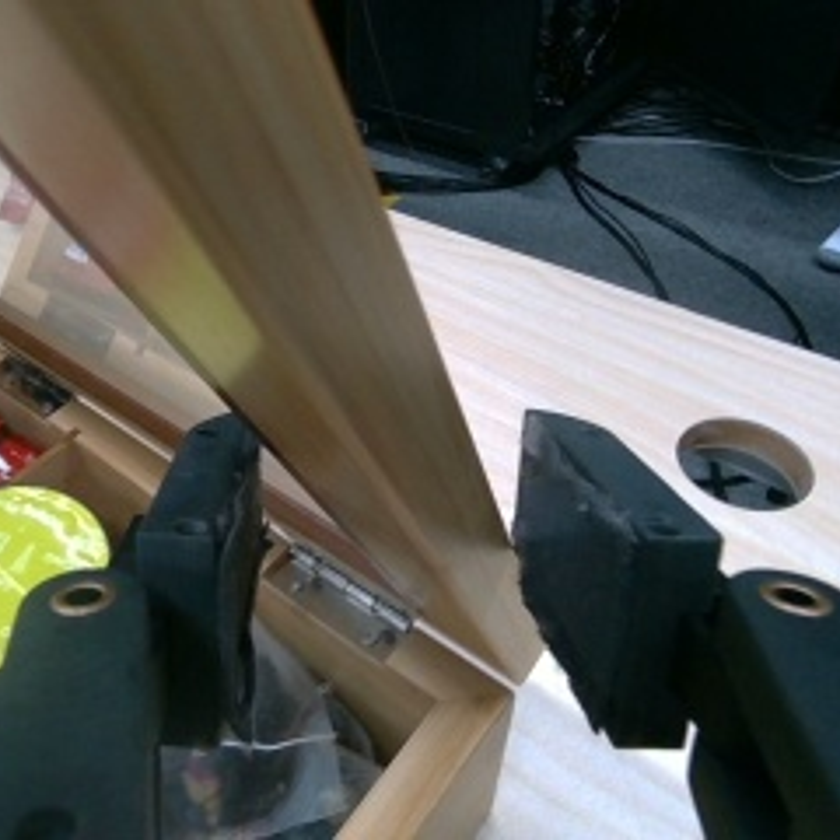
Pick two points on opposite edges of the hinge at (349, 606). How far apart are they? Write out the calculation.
True size ≈ 3.4 cm
Endpoints: (288, 563), (397, 639)
Size in the image = √((397 − 288)² + (639 − 563)²) = 133 px
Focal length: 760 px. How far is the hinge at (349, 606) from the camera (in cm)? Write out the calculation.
Distance = focal length × true size / size in the image = 760 × 3.4 / 133 = 19.4 cm
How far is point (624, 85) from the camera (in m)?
1.881
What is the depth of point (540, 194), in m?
1.712
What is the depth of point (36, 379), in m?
0.259
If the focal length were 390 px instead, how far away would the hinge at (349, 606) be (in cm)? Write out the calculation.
Distance = focal length × true size / size in the image = 390 × 3.4 / 133 = 10.0 cm
